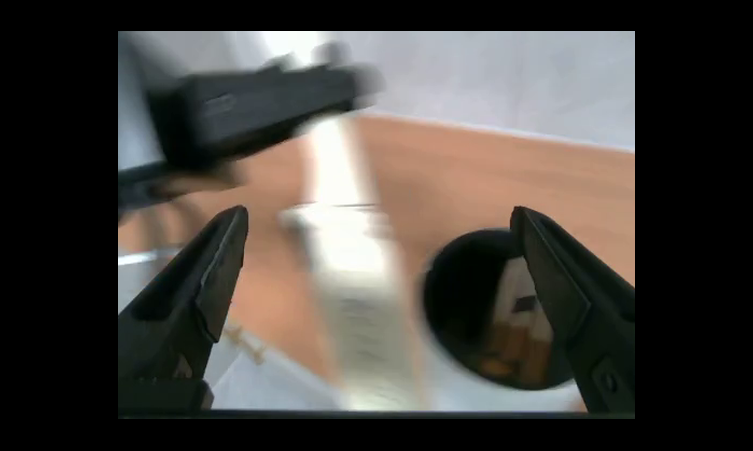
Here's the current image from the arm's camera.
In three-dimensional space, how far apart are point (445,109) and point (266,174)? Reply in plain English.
Going straight from point (445,109) to point (266,174) covers 0.456 m.
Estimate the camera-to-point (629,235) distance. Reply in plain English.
In camera coordinates, point (629,235) has a depth of 0.556 m.
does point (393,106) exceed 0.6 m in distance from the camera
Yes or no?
Yes.
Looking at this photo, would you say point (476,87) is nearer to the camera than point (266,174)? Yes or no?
Yes.
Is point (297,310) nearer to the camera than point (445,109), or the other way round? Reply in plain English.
Comparing how far point (445,109) and point (297,310) are from the camera, the nearer is point (297,310).
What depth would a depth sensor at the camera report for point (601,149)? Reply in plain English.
The range from the camera to point (601,149) is 0.667 m.
